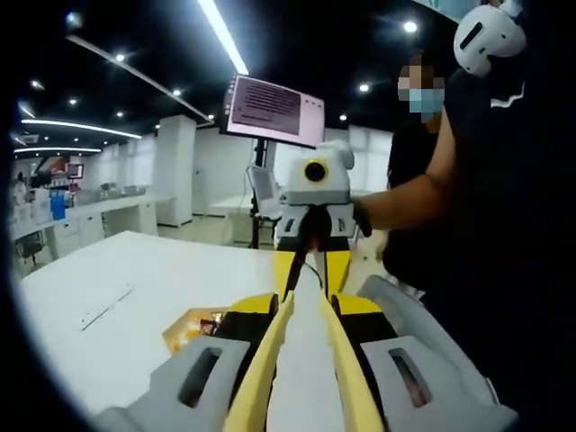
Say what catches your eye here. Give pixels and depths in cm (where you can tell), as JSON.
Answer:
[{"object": "thin strip", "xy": [97, 317]}, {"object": "orange-yellow food packet", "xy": [190, 328], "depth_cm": 29.5}, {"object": "stand", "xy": [260, 151], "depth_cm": 100.0}, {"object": "white table", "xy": [135, 279]}]

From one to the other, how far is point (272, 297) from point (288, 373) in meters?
0.28

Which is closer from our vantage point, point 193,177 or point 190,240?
point 190,240

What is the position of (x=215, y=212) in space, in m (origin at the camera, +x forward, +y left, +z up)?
(4.601, 2.256, 0.015)

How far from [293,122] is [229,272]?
2.629ft

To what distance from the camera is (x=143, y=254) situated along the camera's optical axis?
61.3 cm

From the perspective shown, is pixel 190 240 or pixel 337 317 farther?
pixel 190 240

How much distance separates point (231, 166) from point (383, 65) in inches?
158.57

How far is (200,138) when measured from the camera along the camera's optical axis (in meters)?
4.33

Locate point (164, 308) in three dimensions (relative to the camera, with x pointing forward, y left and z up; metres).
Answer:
(0.351, 0.359, -0.246)

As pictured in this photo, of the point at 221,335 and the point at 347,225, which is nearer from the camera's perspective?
the point at 221,335

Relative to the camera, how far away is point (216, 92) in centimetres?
300.9

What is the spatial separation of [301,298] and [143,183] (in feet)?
17.61

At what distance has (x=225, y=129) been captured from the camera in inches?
29.38

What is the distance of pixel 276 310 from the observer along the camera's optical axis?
89 millimetres

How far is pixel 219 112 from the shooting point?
12.743ft

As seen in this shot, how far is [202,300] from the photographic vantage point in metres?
0.43

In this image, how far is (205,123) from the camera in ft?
13.76
